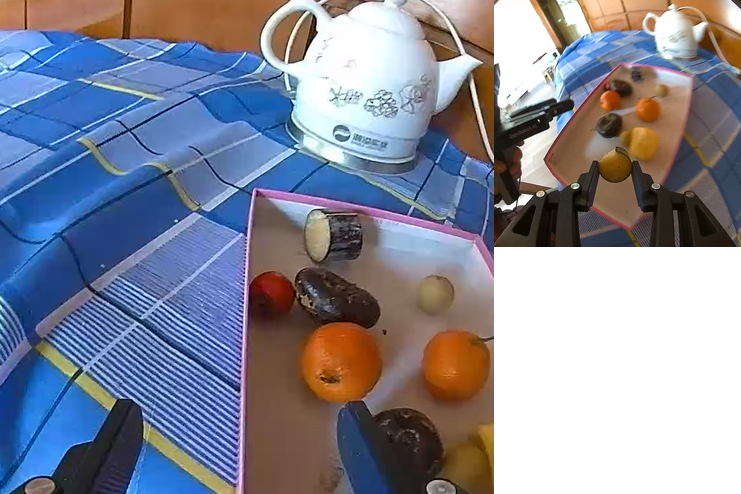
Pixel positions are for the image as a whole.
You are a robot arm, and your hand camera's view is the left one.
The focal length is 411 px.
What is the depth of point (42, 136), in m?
0.36
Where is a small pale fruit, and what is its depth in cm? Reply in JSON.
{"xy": [436, 295], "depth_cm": 24.7}
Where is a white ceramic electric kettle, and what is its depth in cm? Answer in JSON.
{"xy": [366, 92], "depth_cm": 34.0}
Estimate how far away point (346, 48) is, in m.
0.33
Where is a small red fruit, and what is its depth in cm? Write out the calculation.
Position in the image: (270, 293)
Opposite edges: (268, 270), (276, 316)
Size in the image = √((276 - 268)² + (316 - 270)²) = 47 px
Physical size ≈ 2.5 cm
Depth = focal length × physical size / size in the image = 411 × 2.5 / 47 = 21.9 cm
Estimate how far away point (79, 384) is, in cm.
18.8
